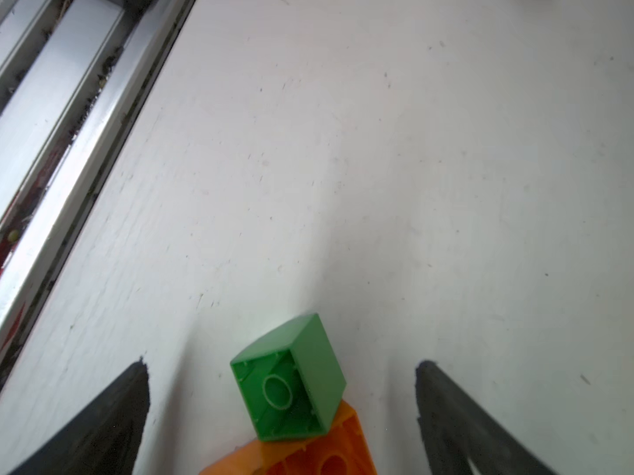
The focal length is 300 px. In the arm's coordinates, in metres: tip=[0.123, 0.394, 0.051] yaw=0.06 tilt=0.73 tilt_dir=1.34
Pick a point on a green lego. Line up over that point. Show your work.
Green lego: at (286, 370)
Going straight down, the gripper lands at: (266, 358)
Gap right in the image ≈ 0.008 m
Gap up in the image ≈ -0.003 m
Image right, in the arm's axes = (cos(yaw), sin(yaw)) = (cos(0.06), sin(0.06)) = (0.998, 0.060)
Image up, in the arm's axes = (-sin(yaw), cos(yaw)) = (-0.060, 0.998)
Move = gap right * image right + gap up * image up = 0.008 * (0.998, 0.060) + (-0.003) * (-0.060, 0.998) = (0.008, -0.003) m
New position = tip + move = (0.123, 0.394) + (0.008, -0.003) = (0.131, 0.391) m
Length of the move = sqrt(0.008^2 + (-0.003)^2) = 0.009 m
Lined up before moving (within 0.02 m)? 0.009 < 0.02, so yes
